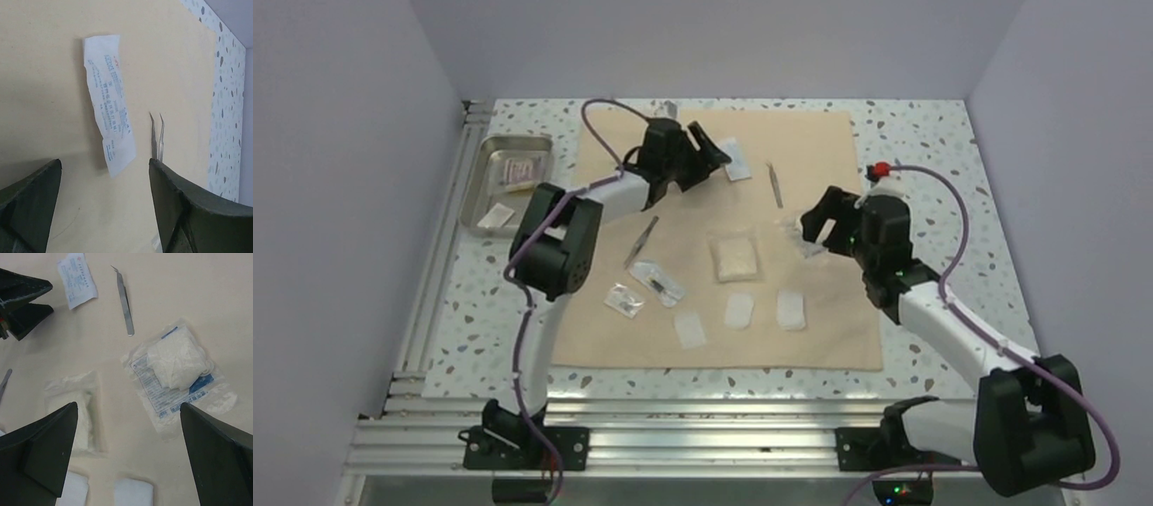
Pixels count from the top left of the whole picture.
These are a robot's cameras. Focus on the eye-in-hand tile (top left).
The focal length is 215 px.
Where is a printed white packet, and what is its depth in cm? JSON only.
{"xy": [109, 117], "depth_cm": 17.7}
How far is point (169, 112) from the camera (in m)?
0.277
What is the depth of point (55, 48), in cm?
15.0
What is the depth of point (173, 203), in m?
0.092
